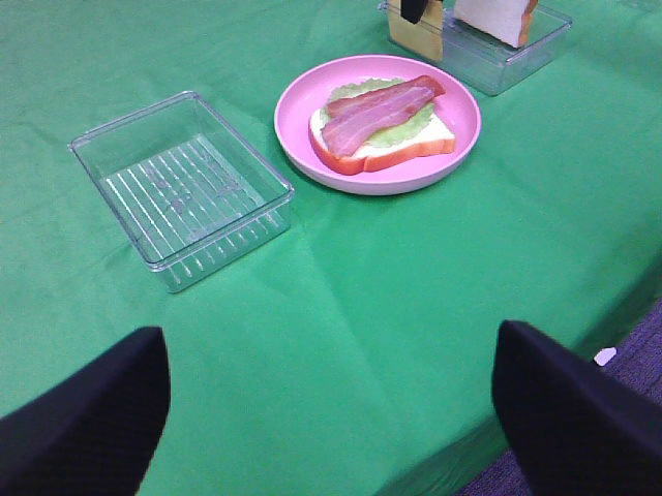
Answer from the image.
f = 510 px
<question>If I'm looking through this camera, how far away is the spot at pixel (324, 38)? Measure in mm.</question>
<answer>~685 millimetres.</answer>
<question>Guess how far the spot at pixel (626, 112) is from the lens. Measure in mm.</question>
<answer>~564 millimetres.</answer>
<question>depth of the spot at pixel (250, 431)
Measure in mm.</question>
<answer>~350 millimetres.</answer>
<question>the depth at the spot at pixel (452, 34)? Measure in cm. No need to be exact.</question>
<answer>~59 centimetres.</answer>
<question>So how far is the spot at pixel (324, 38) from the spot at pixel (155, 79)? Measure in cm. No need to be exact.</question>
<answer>~22 centimetres.</answer>
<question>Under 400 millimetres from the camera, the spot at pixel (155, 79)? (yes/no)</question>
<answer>No.</answer>
